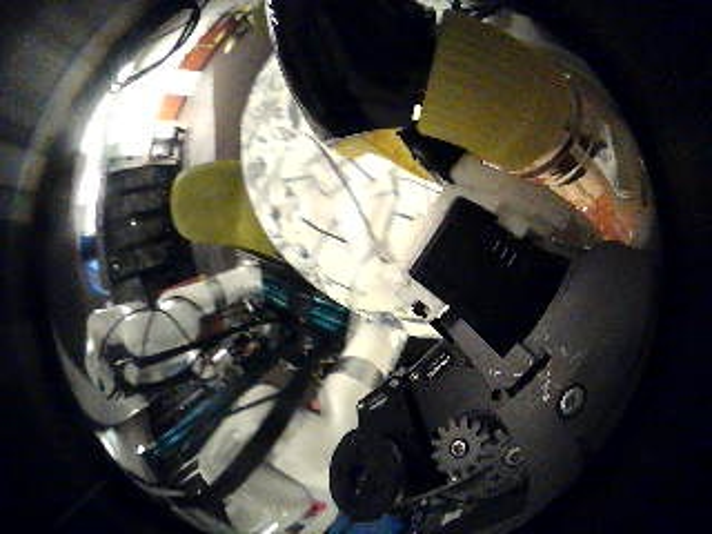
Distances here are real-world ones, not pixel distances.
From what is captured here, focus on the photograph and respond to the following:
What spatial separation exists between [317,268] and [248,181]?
29.1 cm

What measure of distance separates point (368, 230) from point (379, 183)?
63 millimetres

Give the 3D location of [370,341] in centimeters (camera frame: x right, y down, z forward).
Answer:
(2.9, 15.4, 31.8)

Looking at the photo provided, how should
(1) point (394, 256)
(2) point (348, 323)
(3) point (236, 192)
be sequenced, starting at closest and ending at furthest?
(1) point (394, 256)
(2) point (348, 323)
(3) point (236, 192)

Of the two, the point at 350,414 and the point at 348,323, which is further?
the point at 348,323

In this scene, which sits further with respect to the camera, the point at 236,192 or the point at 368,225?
the point at 236,192

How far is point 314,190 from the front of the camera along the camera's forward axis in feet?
0.699

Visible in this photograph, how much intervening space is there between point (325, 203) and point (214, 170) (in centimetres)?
84.4

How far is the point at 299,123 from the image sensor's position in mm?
268

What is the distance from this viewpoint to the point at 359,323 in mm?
386

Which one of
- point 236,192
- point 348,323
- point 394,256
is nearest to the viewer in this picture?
point 394,256

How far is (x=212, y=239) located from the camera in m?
0.747

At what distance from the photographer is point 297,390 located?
18.2cm

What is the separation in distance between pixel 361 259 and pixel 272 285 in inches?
16.34

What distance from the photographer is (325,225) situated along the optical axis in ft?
0.689

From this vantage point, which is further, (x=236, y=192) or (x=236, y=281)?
(x=236, y=192)

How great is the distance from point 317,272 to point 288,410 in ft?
0.806

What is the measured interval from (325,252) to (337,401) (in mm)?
216

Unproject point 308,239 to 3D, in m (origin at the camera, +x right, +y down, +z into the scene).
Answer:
(-0.058, -0.030, 0.201)

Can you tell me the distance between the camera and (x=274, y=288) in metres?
0.496

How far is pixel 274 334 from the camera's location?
2.073 ft

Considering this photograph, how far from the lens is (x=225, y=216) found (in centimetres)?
77.1

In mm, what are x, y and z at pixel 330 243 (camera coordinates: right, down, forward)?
(-30, -24, 201)
